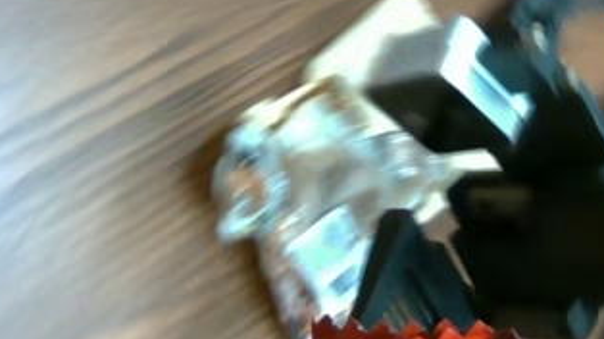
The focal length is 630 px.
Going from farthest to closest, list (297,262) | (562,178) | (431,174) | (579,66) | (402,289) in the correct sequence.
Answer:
1. (579,66)
2. (431,174)
3. (297,262)
4. (402,289)
5. (562,178)

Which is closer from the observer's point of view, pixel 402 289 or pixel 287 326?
pixel 402 289

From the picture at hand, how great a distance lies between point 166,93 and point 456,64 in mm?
205

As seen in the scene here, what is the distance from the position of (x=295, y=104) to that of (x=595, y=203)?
0.702ft

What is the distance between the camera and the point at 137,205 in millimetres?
328

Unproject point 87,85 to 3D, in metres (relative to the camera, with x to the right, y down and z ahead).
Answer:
(-0.101, -0.041, 0.322)

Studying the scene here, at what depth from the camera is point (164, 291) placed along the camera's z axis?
33.0 centimetres

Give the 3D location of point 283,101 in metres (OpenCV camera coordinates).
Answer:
(-0.009, -0.038, 0.356)

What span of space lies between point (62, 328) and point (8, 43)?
0.129 metres

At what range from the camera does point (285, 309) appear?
1.120 ft

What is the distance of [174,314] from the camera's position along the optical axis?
331 mm

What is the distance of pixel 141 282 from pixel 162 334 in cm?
2.8

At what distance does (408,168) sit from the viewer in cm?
41.0

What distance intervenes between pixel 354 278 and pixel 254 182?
0.083 meters

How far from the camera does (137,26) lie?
1.116 feet

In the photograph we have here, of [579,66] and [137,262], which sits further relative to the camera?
[579,66]

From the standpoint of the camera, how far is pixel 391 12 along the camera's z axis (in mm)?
420

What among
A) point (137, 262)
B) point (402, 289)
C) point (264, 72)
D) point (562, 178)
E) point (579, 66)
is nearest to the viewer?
point (562, 178)

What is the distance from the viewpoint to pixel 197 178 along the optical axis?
348 millimetres

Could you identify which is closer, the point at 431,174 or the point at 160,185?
the point at 160,185

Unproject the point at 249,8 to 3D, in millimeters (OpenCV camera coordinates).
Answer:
(-30, -96, 381)

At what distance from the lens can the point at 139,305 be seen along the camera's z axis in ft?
1.056

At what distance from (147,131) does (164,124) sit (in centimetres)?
1.0
